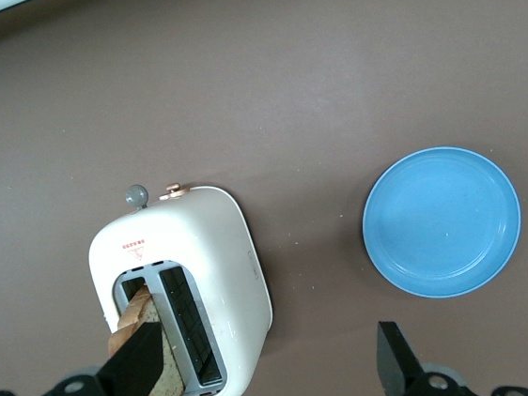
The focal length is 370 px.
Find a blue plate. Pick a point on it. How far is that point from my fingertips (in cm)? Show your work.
Where the fingertips would meet: pixel (271, 329), depth ≈ 16.4 cm
Blue plate: pixel (442, 218), depth ≈ 48.2 cm
Ahead = object depth − fingertip depth = 48.2 − 16.4 = 31.8 cm
Right of the fingertips ≈ 20.8 cm
Down from the fingertips ≈ -2.7 cm
Total distance = √(ahead² + right² + down²) = √(31.8² + 20.8² + (-2.7)²) = 38.1 cm
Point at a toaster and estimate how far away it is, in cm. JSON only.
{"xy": [185, 246], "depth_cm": 34.8}
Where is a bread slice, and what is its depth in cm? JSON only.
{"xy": [169, 388], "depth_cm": 34.5}
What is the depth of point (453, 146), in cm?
47.2
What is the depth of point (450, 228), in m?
0.483
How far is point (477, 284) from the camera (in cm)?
47.2
